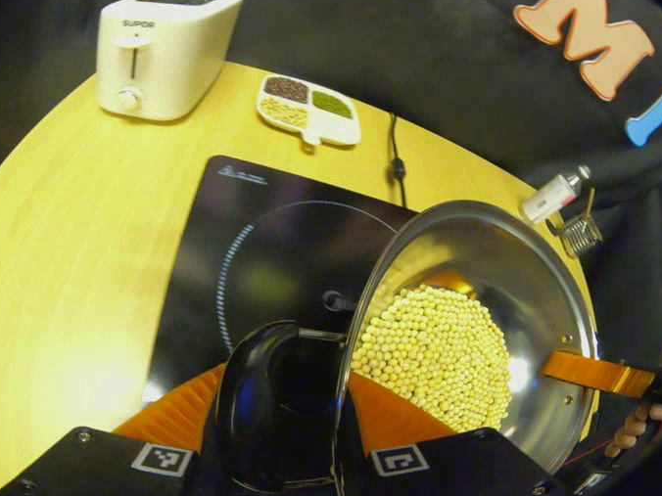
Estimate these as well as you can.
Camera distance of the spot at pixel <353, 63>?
About 45.9 centimetres.
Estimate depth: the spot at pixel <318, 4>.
About 35.2 centimetres.
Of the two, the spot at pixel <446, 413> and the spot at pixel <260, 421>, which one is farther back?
The spot at pixel <446, 413>.
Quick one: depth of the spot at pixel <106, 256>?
About 20.0 centimetres.
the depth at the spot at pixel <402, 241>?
About 15.9 centimetres.
